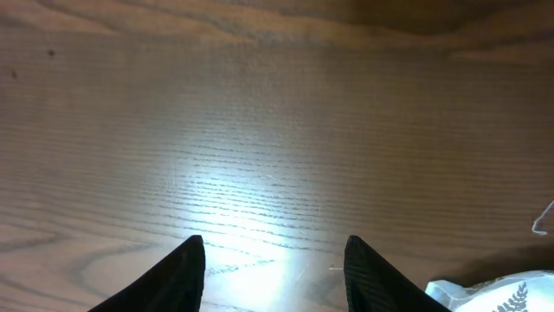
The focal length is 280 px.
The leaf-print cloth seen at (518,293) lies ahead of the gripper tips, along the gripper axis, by 8.5cm.
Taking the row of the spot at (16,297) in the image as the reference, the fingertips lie above it.
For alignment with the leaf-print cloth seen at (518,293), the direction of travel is right.
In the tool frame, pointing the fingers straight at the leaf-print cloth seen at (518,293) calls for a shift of 19.2cm right and 12.0cm down.
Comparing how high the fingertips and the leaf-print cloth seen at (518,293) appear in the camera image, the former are higher.
